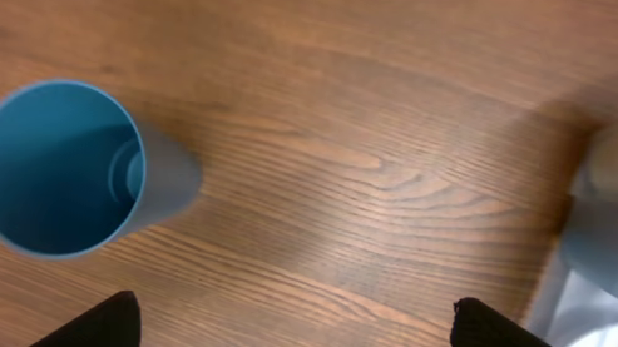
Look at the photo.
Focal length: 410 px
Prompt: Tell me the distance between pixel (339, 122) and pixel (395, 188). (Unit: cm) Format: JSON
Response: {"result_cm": 7.9}

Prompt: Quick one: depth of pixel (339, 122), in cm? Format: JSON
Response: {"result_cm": 37.1}

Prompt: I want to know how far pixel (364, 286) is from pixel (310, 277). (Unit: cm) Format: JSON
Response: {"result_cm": 4.9}

